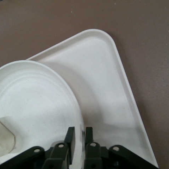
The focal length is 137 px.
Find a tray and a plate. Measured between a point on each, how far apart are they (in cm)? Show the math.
Tray: at (98, 81), depth ≈ 17.6 cm
Plate: at (28, 99), depth ≈ 20.2 cm
Offset across the image ≈ 10.6 cm
Depth offset = 20.2 - 17.6 = 2.6 cm
Straight-line distance = sqrt(offset across the image^2 + depth offset^2) = sqrt(10.6^2 + 2.6^2) = 10.9 cm
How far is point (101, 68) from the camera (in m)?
0.176
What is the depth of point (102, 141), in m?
0.168
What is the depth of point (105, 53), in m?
0.176
